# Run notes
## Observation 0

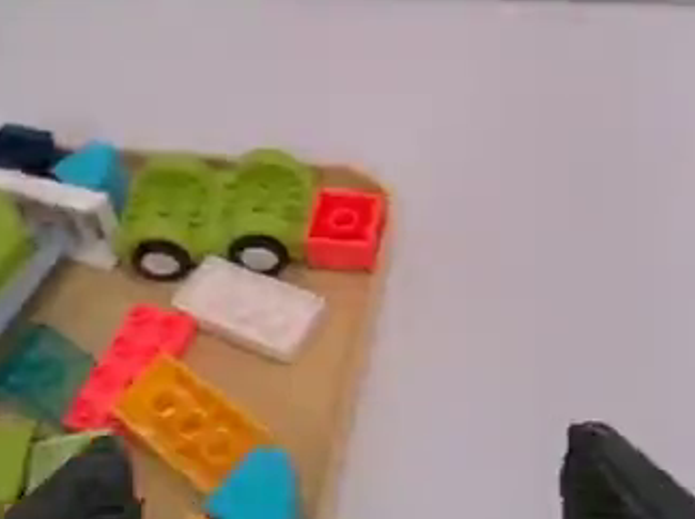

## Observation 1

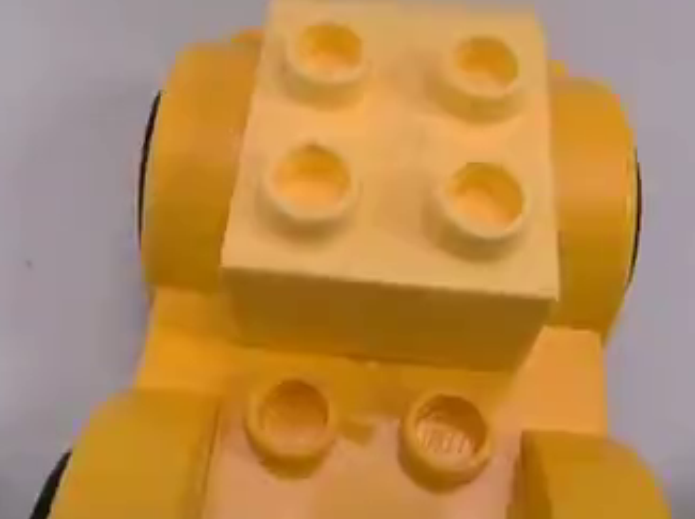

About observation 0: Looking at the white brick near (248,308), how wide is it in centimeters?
Approximately 3.3 cm.

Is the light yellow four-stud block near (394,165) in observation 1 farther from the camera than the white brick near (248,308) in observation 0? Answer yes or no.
No.

